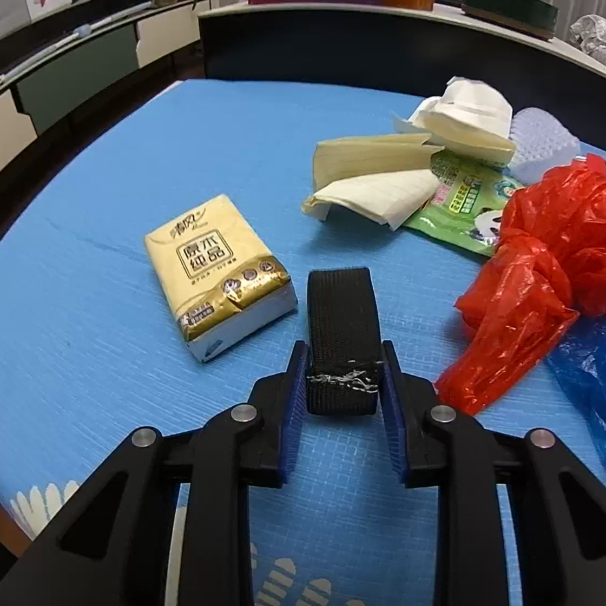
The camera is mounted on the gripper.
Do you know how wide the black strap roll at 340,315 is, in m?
0.025 meters

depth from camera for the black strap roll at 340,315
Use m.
0.123 meters

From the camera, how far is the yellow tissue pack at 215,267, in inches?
5.4 inches

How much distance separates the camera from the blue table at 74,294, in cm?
15.1 centimeters

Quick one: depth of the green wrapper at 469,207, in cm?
19.7 centimeters

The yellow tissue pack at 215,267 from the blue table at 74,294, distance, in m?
0.109 meters

